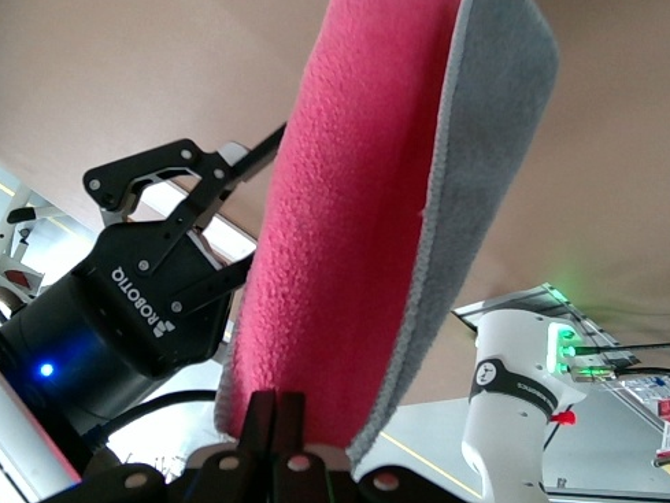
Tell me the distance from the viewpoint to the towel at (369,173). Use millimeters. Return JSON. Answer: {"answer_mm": 183}
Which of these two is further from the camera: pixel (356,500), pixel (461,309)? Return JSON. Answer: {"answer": "pixel (461,309)"}
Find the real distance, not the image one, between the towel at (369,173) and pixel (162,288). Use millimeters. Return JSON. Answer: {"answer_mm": 168}
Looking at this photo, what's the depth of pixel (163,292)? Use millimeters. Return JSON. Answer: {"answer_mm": 300}
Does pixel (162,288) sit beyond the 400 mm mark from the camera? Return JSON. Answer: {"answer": false}
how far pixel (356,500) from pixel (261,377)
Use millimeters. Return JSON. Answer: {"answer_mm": 62}
